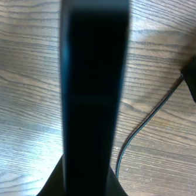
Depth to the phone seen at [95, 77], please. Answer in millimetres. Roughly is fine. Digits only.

43

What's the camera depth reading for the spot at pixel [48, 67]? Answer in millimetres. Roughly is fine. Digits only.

265

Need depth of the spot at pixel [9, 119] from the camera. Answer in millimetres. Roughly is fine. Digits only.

271

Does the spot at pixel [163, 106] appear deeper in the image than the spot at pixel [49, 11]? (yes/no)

yes

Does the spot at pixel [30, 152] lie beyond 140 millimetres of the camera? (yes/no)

yes

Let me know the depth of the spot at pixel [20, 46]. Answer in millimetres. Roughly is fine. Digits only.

248

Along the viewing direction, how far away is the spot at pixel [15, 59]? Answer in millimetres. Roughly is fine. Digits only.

251

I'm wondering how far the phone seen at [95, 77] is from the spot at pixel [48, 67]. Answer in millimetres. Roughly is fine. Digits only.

236

